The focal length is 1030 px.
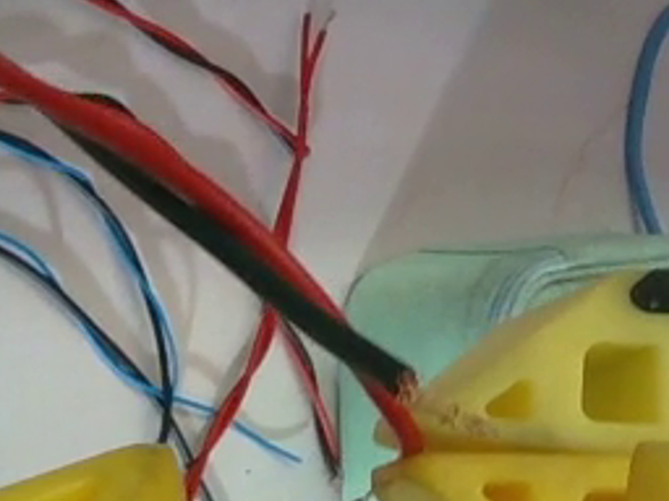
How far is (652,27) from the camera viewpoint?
0.620m

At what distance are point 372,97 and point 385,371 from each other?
1.075 feet

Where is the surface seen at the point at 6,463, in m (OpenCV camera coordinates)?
(-0.105, 0.067, 0.347)

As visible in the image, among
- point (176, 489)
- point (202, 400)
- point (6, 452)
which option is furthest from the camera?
point (202, 400)

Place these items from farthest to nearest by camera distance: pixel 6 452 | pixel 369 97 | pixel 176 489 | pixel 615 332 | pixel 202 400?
pixel 369 97
pixel 202 400
pixel 6 452
pixel 615 332
pixel 176 489

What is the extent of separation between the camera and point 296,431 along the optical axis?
42.7cm

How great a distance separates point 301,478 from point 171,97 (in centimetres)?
16.2

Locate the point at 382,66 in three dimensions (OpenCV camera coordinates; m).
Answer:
(0.022, -0.084, 0.463)

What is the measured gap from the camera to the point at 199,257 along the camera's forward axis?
396mm

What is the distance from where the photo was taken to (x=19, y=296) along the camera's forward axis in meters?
0.349

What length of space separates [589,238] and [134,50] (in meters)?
0.211

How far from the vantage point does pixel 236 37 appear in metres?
0.407

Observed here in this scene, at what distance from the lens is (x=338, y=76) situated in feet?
1.457

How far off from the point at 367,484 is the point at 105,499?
1.160ft

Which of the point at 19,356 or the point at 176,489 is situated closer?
the point at 176,489

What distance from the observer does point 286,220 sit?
0.421 m

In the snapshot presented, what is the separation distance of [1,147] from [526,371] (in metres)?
0.254

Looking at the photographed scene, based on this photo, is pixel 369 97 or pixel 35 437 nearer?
pixel 35 437

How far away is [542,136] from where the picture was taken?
1.774ft

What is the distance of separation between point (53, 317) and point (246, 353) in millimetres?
83

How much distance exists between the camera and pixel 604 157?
0.580 meters

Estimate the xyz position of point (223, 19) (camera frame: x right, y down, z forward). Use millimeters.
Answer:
(-44, -92, 403)
